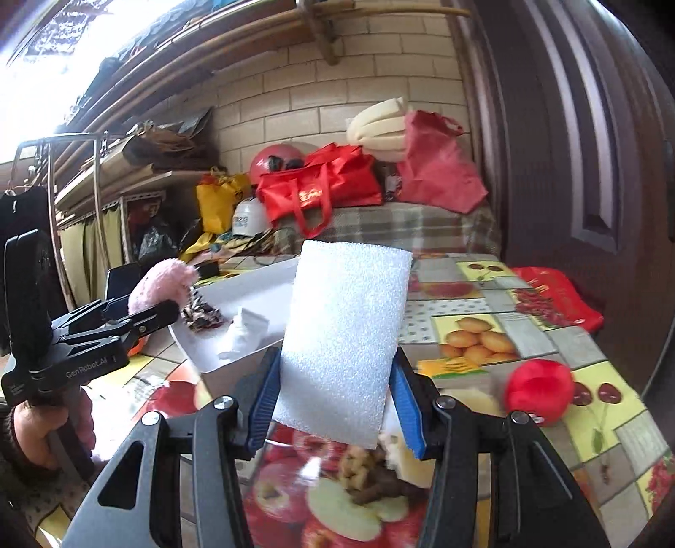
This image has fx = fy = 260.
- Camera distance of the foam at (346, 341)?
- Close to 10.9 cm.
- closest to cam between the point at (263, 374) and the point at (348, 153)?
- The point at (263, 374), it seems.
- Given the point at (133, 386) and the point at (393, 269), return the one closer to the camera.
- The point at (393, 269) is nearer.
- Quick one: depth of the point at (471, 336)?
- 29.9 cm from the camera.
